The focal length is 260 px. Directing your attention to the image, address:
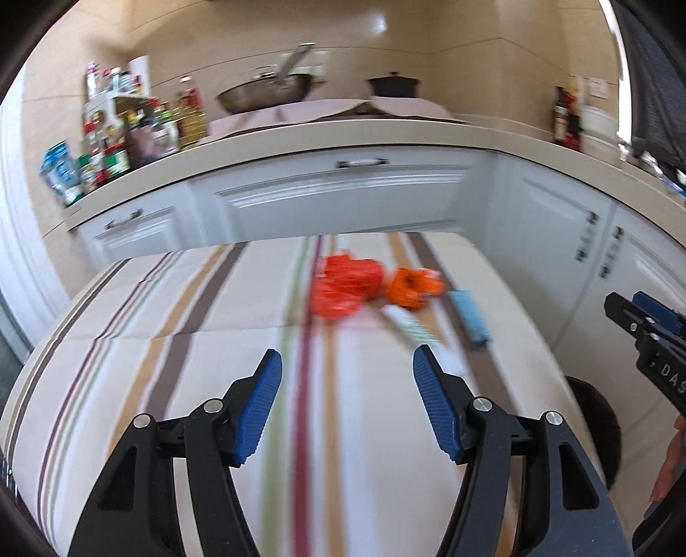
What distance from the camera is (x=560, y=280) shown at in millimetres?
496

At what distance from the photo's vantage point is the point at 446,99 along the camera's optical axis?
2.780ft

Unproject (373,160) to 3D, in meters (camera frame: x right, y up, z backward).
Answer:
(0.061, 0.287, -0.543)

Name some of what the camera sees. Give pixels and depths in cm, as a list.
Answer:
- orange wrapper (412, 287): 25.0 cm
- striped tablecloth (172, 343): 23.2 cm
- dark pot (392, 86): 66.4 cm
- white packet (407, 326): 22.5 cm
- wok (266, 92): 54.5 cm
- beige counter (343, 133): 49.4 cm

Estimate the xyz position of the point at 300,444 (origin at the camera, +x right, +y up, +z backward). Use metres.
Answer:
(-0.031, -0.107, -0.155)

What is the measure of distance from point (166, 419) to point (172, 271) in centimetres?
28.1

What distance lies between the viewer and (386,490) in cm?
12.5

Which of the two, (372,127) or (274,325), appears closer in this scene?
(274,325)

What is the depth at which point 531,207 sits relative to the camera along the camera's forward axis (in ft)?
1.770

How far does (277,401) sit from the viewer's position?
184mm

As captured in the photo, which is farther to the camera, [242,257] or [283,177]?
[283,177]

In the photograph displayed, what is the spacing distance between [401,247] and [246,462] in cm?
32.4

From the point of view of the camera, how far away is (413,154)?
567mm

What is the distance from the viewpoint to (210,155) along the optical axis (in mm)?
446

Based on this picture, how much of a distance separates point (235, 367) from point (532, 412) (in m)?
0.251

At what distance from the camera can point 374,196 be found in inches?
24.15

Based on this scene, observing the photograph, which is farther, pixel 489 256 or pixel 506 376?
pixel 489 256

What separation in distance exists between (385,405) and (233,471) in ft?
0.392
